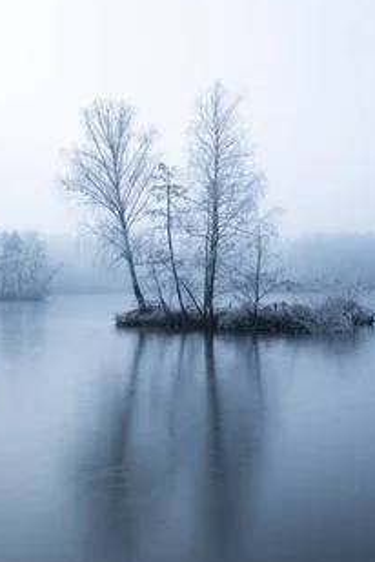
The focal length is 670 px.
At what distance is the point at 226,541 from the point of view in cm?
590

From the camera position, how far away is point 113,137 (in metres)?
33.9

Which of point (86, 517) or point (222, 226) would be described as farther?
point (222, 226)

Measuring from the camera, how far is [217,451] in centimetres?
904

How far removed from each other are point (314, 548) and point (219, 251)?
24046 millimetres

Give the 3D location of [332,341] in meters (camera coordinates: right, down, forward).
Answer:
(5.42, 2.24, 24.62)

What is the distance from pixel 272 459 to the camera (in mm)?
8588

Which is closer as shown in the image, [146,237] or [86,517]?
[86,517]

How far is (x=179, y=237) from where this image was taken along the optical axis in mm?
30651

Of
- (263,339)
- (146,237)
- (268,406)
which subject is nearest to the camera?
(268,406)

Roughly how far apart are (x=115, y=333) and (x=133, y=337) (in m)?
2.05

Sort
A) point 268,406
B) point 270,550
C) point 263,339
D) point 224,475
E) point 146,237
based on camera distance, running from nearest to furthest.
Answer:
point 270,550 < point 224,475 < point 268,406 < point 263,339 < point 146,237

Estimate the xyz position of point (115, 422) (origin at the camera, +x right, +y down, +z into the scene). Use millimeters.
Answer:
(-1155, 2319, 11178)

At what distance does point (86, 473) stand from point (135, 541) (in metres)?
2.29

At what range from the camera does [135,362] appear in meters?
19.4

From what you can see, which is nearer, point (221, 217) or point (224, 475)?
point (224, 475)

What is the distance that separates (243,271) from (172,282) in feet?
17.1

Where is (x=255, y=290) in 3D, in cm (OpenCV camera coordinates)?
(301, 39, 2907)

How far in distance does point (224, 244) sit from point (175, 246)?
2535 millimetres

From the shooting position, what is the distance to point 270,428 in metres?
10.5

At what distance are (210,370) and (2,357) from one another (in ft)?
22.5

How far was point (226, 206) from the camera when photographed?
96.5ft

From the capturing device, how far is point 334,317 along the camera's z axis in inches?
1090
